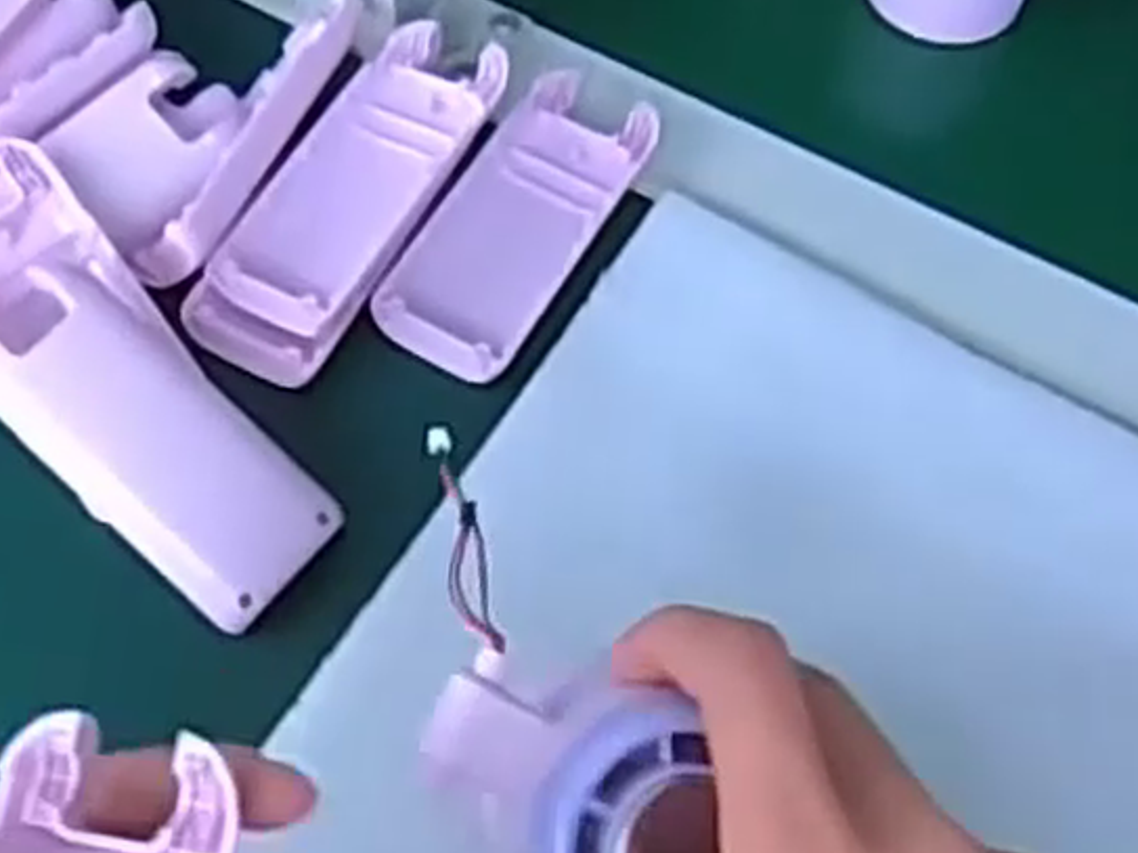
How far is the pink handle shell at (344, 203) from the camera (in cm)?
45.7
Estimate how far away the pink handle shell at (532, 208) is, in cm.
47.0
